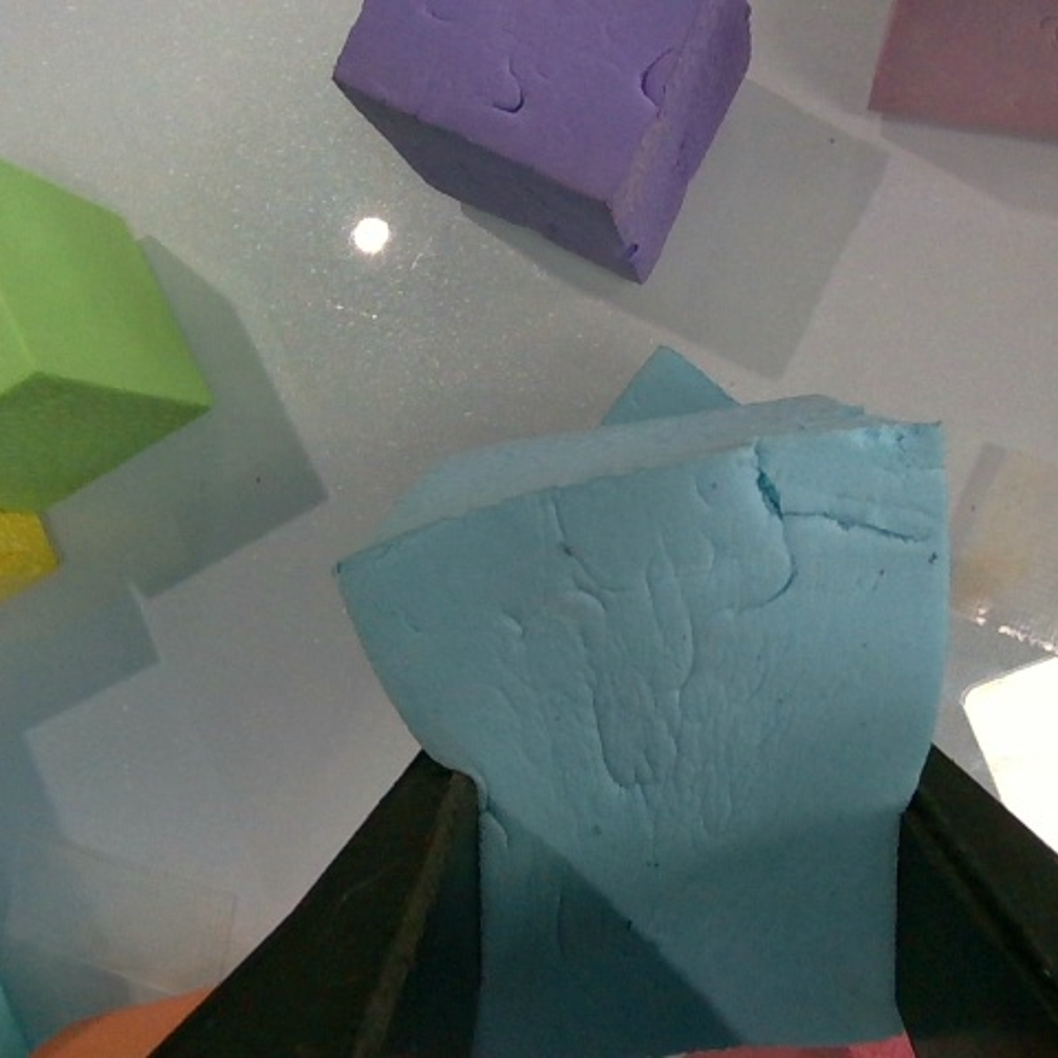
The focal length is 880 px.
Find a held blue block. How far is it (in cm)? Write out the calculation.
Pixel: (684, 686)
Edge pixels: (413, 735), (933, 725)
Size in the image = sqrt((933 - 413)**2 + (735 - 725)**2) = 520 px
Actual size ~ 4.9 cm
Distance = focal length * actual size / size in the image = 880 * 4.9 / 520 = 8.3 cm
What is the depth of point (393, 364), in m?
0.233
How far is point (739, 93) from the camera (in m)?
0.216
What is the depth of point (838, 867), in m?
0.083
